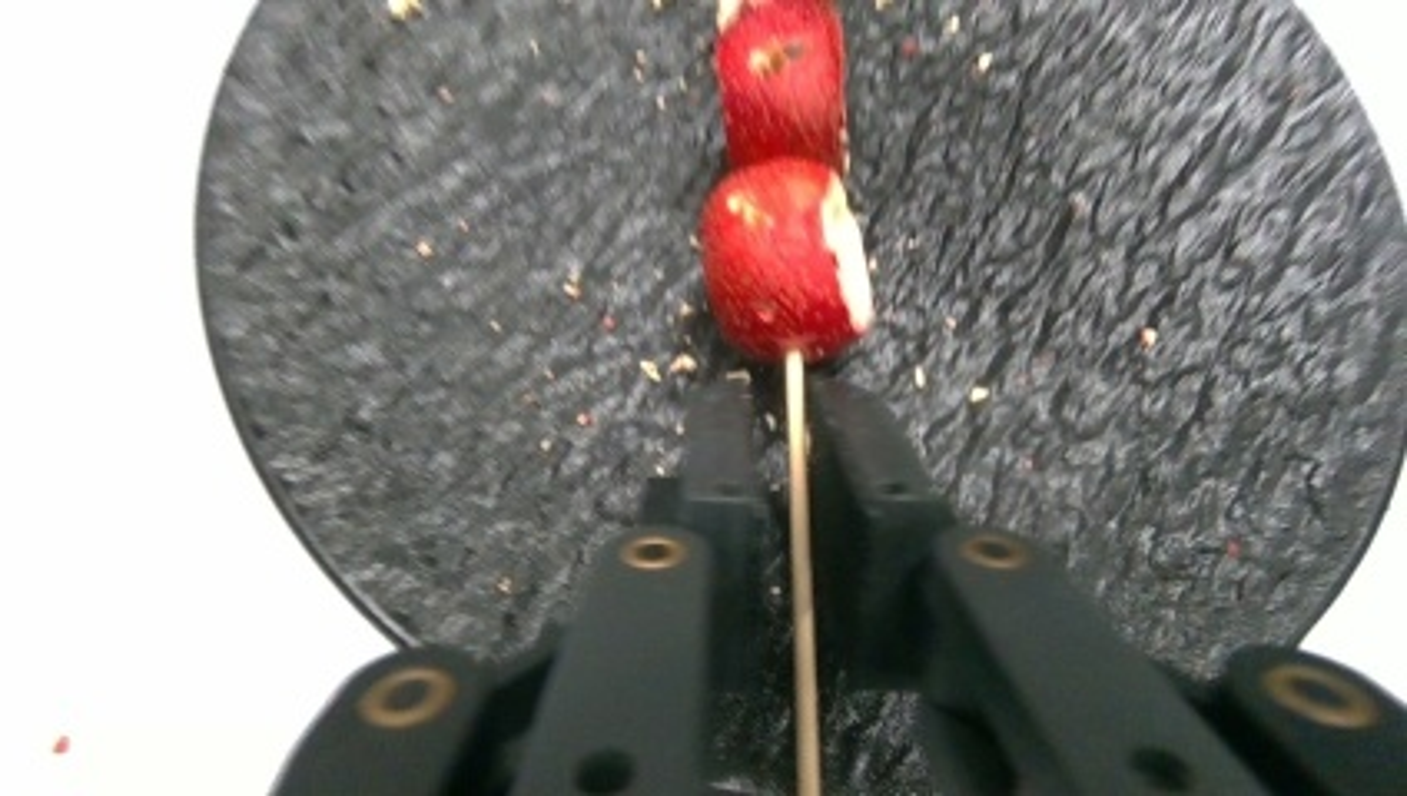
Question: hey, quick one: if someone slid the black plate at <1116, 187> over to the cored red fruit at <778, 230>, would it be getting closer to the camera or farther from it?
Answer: closer

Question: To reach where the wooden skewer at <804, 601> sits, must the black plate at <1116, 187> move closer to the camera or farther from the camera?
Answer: closer

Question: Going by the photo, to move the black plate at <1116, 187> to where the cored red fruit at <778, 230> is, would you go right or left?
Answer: left

